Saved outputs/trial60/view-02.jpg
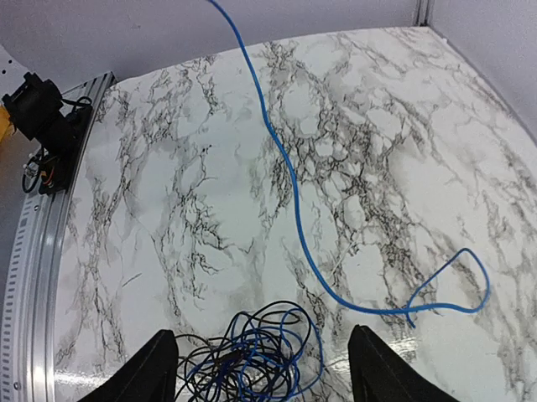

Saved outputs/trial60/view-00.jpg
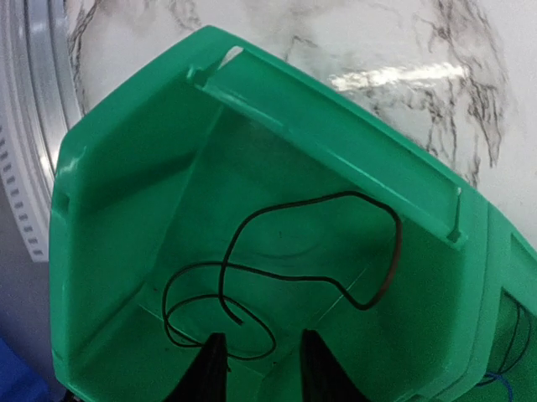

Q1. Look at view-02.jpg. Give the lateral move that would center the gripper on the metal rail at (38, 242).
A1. Left by 33.0 centimeters

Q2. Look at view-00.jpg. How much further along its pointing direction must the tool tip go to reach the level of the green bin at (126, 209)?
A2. 2.6 centimeters

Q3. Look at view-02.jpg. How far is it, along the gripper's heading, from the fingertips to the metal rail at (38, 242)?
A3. 21.3 centimeters

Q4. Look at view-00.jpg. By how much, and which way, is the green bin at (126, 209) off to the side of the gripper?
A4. Left by 5.1 centimeters

